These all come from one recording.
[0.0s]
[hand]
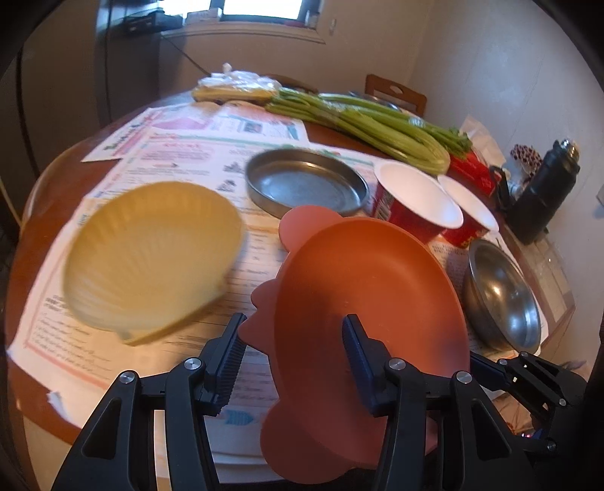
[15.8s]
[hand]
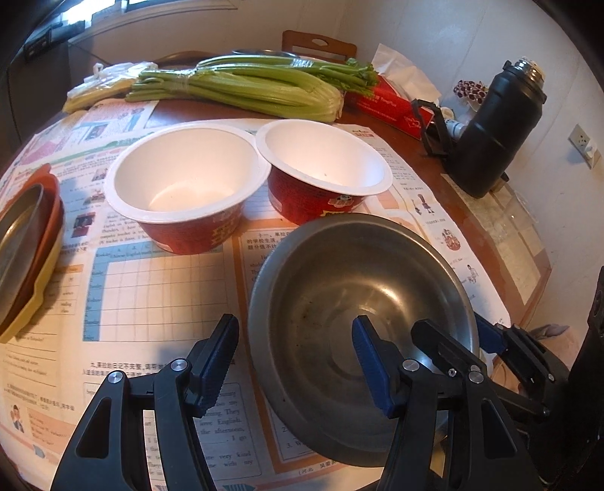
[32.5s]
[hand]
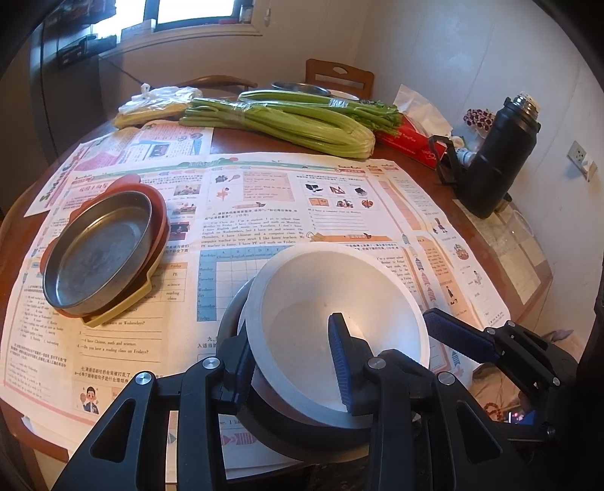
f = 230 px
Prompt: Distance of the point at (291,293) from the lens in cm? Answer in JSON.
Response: {"result_cm": 13.8}

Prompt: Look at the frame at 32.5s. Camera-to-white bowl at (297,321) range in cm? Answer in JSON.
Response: {"result_cm": 14.6}

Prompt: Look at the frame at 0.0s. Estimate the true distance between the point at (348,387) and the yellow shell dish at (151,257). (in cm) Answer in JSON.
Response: {"result_cm": 16.6}

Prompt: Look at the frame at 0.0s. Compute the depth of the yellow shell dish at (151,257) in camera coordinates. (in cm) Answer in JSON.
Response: {"result_cm": 15.7}

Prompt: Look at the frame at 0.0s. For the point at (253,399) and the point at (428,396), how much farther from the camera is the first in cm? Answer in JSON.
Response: {"result_cm": 5.4}

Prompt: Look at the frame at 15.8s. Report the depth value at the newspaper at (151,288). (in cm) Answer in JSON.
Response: {"result_cm": 12.8}

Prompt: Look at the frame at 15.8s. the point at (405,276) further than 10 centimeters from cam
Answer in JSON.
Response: {"result": true}

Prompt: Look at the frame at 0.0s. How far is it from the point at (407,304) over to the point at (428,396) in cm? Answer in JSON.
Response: {"result_cm": 9.6}

